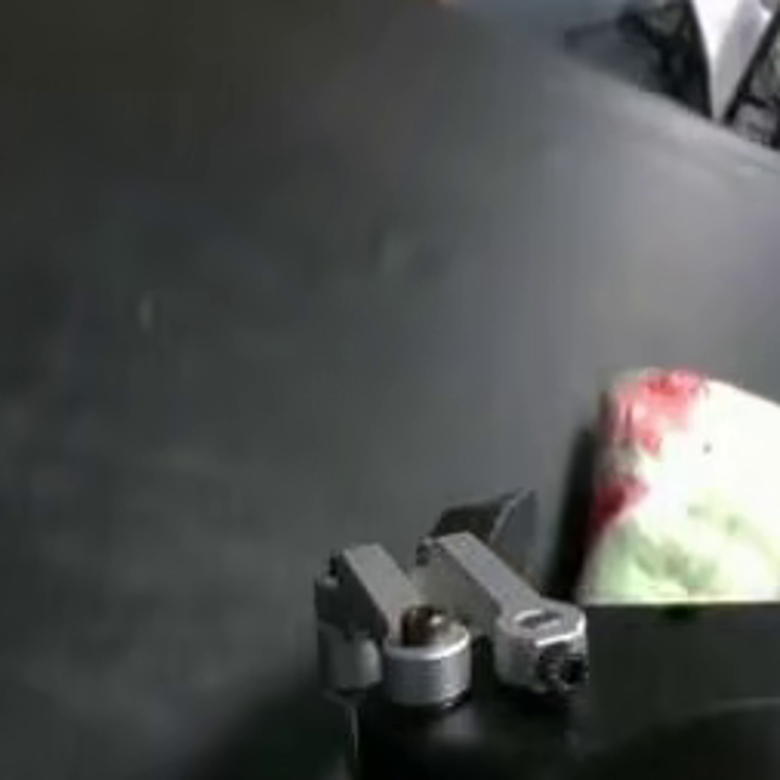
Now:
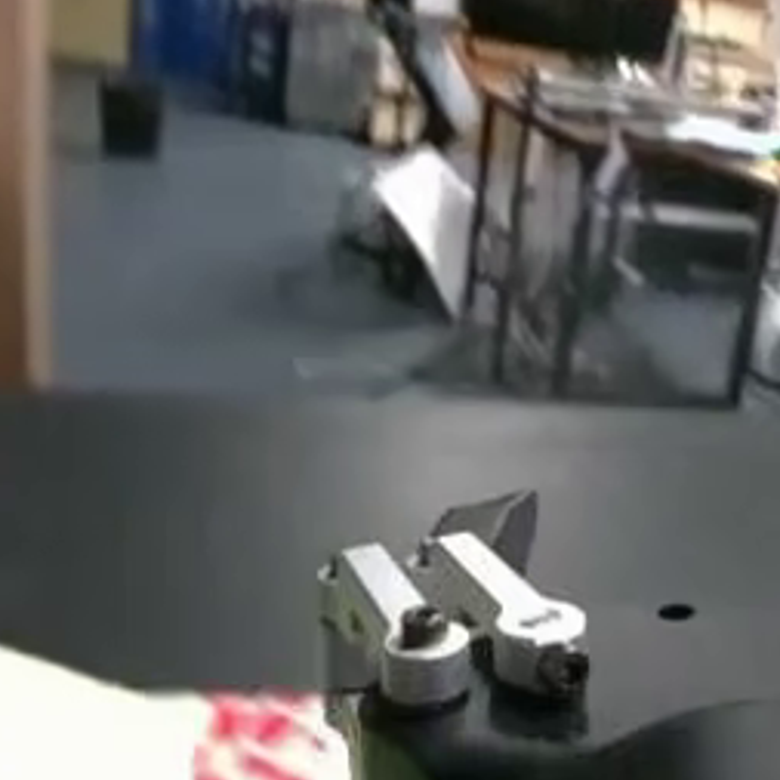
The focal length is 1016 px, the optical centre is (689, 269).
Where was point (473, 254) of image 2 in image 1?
[749, 74]
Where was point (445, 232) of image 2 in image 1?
[731, 44]
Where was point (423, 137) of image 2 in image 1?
out of view
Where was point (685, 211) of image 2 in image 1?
out of view
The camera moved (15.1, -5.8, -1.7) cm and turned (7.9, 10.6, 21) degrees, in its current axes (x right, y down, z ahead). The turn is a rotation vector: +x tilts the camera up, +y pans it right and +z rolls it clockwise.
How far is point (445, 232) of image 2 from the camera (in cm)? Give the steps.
Match in image 1: (731, 44)
Lens distortion: small
Corrected for the turn = (731, 44) rotated by (-7.9, -10.6, -21) degrees = (489, 216)
Parallax in x = 489 - 445 = 44 px
Pixels from centre = 489 - 689 = -200 px
Depth = (focal length × move right - pixels from centre × move ahead) / parallax = (1016 × 15.1 - (-200) × (-1.7)) / 44 = (15341.6 - 340) / 44 = 15001.6 / 44 = 340.9 cm
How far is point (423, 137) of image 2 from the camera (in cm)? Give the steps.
Match in image 1: out of view, so can't triangulate
Depth ≈ 403.7 cm
